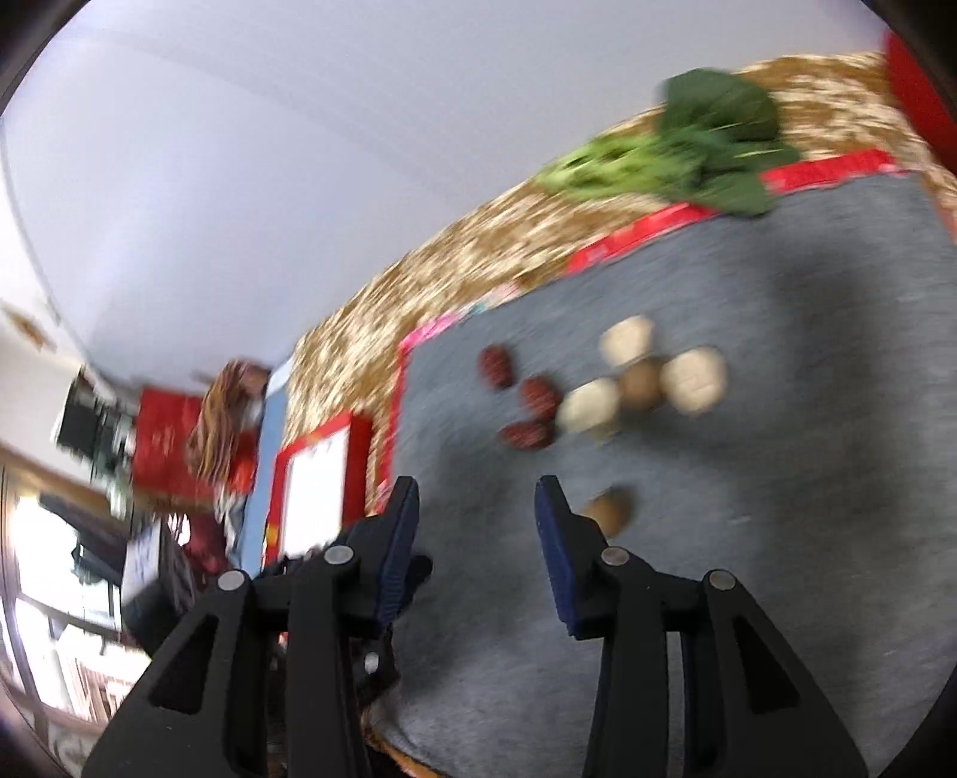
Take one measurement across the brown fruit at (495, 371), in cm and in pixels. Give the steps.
True size ≈ 2.9 cm
Endpoints: (491, 344), (498, 390)
Size in the image = √((498 - 491)² + (390 - 344)²) = 47 px
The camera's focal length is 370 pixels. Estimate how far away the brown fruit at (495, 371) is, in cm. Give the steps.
Depth = focal length × true size / size in the image = 370 × 2.9 / 47 = 22.8 cm
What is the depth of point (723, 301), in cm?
14.2
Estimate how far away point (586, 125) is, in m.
0.230
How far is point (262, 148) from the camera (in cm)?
25.3
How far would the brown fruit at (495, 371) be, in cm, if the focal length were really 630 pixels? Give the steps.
Depth = focal length × true size / size in the image = 630 × 2.9 / 47 = 38.9 cm
